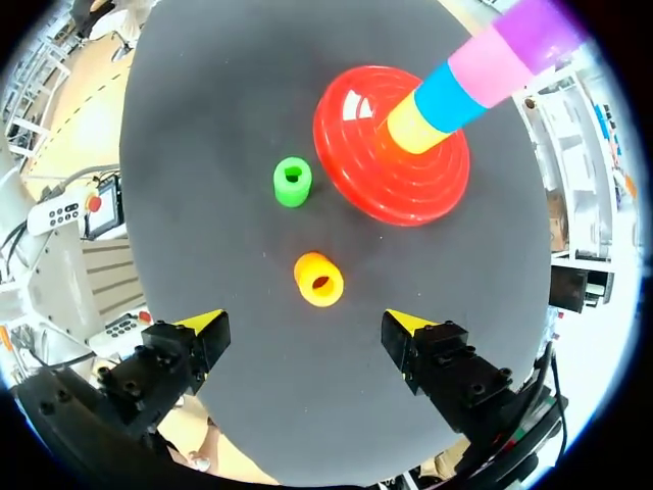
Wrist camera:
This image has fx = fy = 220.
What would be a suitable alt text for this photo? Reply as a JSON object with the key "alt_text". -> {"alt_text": "Fisheye view of a dark grey table with colourful hollow cylinders and a round red base, with two black robot grippers reaching in from below."}
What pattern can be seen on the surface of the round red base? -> It has concentric circular ridges.
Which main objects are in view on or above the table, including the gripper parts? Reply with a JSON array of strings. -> ["round red base", "stack of coloured cylinders", "green hollow cylinder", "yellow-orange hollow cylinder", "two black gripper arms"]
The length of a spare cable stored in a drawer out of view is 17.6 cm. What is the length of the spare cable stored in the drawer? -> 17.6 cm
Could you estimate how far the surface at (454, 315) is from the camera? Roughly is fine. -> Around 21 centimeters
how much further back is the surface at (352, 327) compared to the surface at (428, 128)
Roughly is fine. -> Around 7 centimeters
